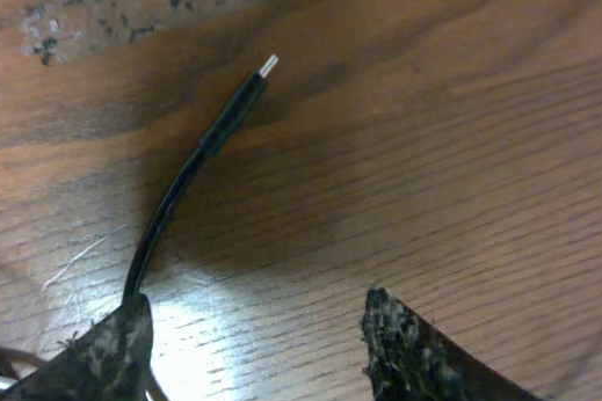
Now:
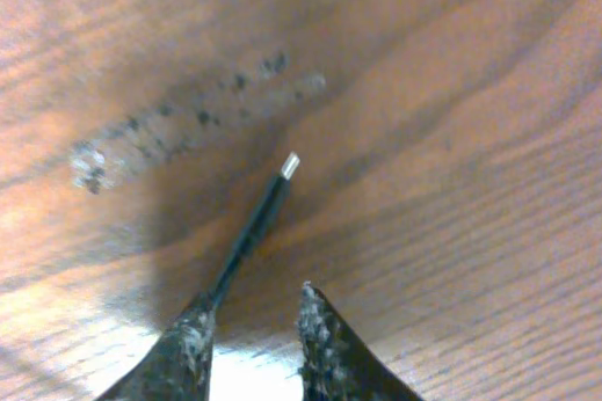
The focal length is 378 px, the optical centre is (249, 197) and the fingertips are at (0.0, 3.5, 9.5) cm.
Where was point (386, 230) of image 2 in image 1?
[345, 144]
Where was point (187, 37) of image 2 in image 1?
out of view
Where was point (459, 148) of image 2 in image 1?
[427, 73]
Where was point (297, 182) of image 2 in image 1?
[266, 83]
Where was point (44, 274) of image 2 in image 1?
out of view
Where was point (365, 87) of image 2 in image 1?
out of view
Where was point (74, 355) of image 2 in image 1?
[14, 237]
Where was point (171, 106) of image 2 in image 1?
out of view
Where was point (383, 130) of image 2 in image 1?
[358, 42]
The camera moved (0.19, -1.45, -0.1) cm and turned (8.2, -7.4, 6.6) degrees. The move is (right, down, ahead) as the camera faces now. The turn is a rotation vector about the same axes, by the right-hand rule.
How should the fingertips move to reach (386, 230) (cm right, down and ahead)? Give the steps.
In image 1: (345, 144)
Lens distortion: small
Corrected for the turn = (345, 144) rotated by (-8.2, 7.4, -6.6) degrees = (394, 184)
Parallax in y = 184 - 230 = -46 px
Pixels from centre = 184 - 197 = -13 px
Depth = (focal length * move down - pixels from centre * move ahead) / parallax = (378 * (-1.45) - (-13) * (-0.1)) / (-46) = (-548.1 - 1.3) / (-46) = -549.4 / (-46) = 11.9 cm
Right of the camera = (x - centre x) * depth / focal length = (386 - 249) * 11.9 / 378 = 4.3 cm
Down from the camera = (y - centre y) * depth / focal length = (230 - 197) * 11.9 / 378 = 1.0 cm
Offset = (right, down, depth) - fingertips = (4.3, 1.0, 11.9) - (0.0, 3.5, 9.5) = (4.3, -2.5, 2.4) cm
Between the fingers? no
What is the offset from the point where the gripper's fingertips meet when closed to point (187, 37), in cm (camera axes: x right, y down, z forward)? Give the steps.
In image 1: out of view, so can't triangulate
Depth by eye ≈ 11.9 cm
Right of the camera = (x - centre x) * depth / focal length = (187 - 249) * 11.9 / 378 = -2.0 cm
Down from the camera = (y - centre y) * depth / focal length = (37 - 197) * 11.9 / 378 = -5.0 cm
Offset = (right, down, depth) - fingertips = (-2.0, -5.0, 11.9) - (0.0, 3.5, 9.5) = (-2.0, -8.5, 2.4) cm
Between the fingers? no
